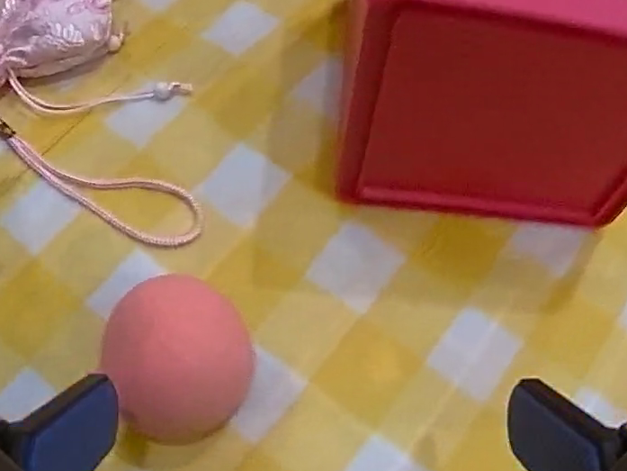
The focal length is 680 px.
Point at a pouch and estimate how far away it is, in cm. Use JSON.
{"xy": [52, 26], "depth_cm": 27.0}
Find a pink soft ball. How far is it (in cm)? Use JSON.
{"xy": [180, 357], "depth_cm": 19.1}
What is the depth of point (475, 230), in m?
0.261
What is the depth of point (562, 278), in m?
0.254
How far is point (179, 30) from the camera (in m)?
0.297
